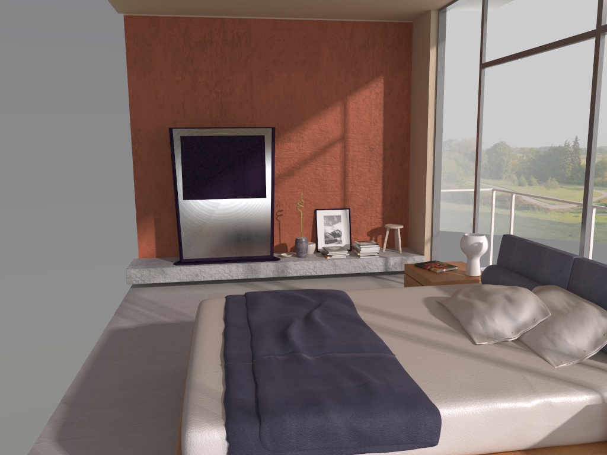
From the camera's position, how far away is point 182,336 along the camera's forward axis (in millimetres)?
4612

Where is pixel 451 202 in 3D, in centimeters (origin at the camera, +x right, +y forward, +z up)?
(655, 2318, 108)

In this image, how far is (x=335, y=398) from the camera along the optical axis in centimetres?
224

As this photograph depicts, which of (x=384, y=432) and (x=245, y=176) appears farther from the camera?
(x=245, y=176)

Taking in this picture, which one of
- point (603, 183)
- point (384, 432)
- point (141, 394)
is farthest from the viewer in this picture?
point (603, 183)

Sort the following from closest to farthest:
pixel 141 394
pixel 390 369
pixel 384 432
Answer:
pixel 384 432 → pixel 390 369 → pixel 141 394

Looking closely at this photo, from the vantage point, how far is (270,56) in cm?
639

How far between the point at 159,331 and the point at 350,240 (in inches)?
115

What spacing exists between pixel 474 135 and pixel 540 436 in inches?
845

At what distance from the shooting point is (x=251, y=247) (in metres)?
6.24

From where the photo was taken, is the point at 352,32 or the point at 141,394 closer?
the point at 141,394

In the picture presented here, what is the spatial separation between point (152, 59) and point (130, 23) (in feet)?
1.50

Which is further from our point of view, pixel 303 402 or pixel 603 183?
pixel 603 183

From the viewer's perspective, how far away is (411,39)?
21.7 ft

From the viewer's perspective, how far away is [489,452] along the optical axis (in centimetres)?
230

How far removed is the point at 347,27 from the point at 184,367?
456 centimetres

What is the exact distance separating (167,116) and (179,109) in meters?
0.16

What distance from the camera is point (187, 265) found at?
6130 millimetres

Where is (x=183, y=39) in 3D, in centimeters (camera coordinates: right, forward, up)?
(-142, 621, 222)

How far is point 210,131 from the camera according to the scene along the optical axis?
6.04 m

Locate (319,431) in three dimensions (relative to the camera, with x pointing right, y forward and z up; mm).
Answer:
(65, 2108, -819)

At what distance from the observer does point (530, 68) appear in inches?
820

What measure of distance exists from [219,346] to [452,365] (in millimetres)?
1241
